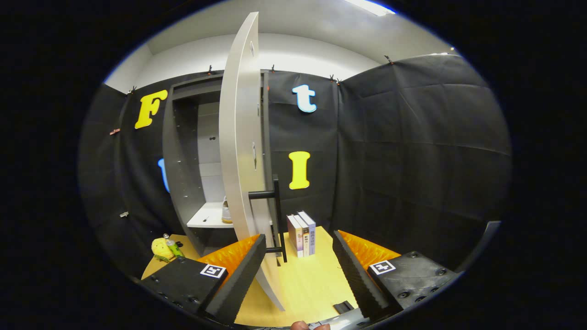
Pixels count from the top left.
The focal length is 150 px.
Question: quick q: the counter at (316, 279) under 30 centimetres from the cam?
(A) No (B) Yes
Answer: A

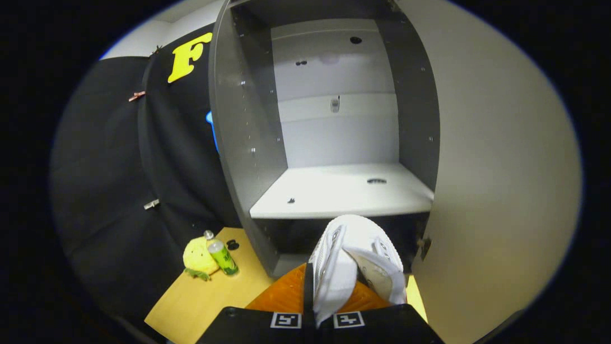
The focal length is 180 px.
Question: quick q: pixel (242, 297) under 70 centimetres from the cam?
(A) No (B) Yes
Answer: B

